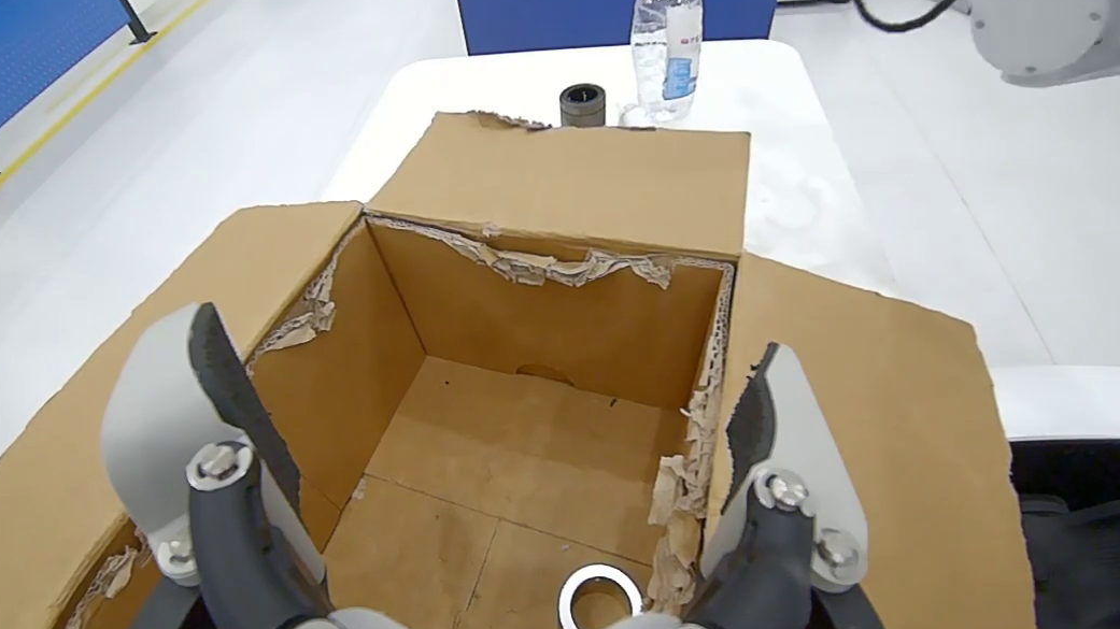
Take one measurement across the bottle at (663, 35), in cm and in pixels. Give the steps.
Actual span ≈ 7.8 cm
Opposite edges: (632, 35), (701, 37)
Span in pixels = √((701 - 632)² + (37 - 35)²) = 69 px
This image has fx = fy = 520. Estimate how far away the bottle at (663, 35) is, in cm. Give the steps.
Depth = focal length · actual span / span in pixels = 520 · 7.8 / 69 = 58.8 cm
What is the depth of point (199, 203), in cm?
184.7
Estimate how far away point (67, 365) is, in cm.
146.4
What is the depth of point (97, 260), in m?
1.741
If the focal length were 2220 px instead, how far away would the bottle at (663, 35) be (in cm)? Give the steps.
Depth = focal length · actual span / span in pixels = 2220 · 7.8 / 69 = 251.0 cm
